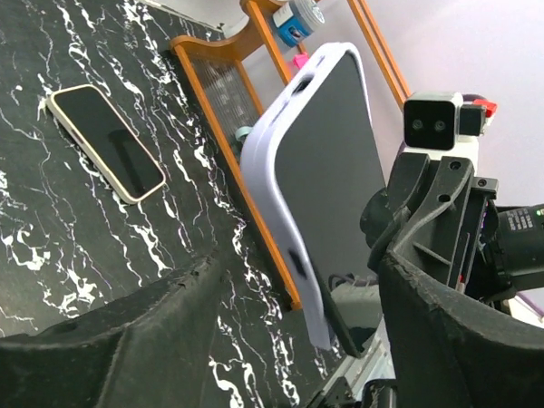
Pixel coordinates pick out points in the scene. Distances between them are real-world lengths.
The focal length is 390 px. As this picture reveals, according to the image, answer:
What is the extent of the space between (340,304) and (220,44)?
65.8cm

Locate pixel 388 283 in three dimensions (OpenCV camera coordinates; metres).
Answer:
(0.039, 0.027, 0.129)

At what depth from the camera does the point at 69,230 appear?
418mm

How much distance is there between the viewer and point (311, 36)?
783mm

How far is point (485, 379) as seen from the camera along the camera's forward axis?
0.06 meters

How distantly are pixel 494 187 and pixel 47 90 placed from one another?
0.47 meters

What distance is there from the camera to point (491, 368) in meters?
0.06

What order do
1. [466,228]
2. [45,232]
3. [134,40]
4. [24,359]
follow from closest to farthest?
[24,359] → [466,228] → [45,232] → [134,40]

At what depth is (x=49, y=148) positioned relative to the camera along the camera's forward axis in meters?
0.44

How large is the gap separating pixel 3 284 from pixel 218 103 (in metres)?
0.45

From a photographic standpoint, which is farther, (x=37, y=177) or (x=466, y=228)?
(x=37, y=177)

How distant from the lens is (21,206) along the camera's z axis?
391 mm

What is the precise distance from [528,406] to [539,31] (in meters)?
0.73

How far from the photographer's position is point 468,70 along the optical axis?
65.5cm

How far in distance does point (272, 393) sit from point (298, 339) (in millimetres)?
112

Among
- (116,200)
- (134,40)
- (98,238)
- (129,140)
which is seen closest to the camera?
(98,238)

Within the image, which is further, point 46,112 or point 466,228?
point 46,112

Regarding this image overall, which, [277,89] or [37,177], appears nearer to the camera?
[37,177]

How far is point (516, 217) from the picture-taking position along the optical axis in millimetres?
315

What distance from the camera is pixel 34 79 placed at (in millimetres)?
460

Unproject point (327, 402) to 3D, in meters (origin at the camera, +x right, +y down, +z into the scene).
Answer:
(0.088, 0.311, 0.602)

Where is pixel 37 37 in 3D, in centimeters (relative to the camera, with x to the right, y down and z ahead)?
(-27.6, -19.7, 48.9)

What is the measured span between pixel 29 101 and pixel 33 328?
0.798 feet
